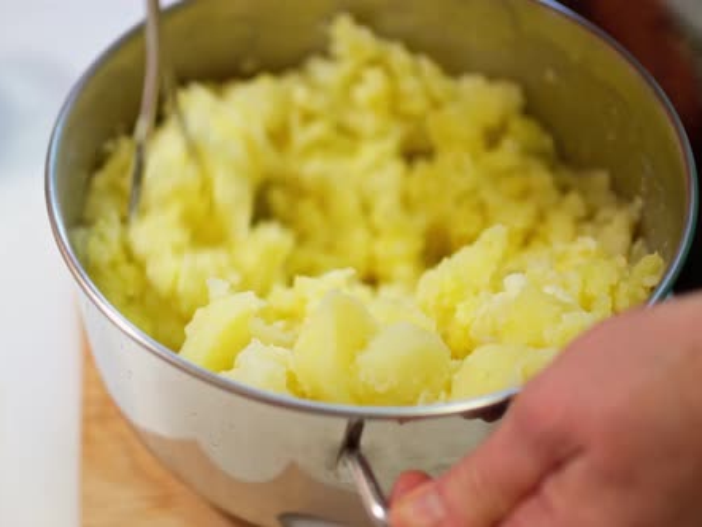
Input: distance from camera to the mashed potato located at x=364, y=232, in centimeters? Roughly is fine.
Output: 50 centimeters
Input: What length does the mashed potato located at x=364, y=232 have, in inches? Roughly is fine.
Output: 8 inches
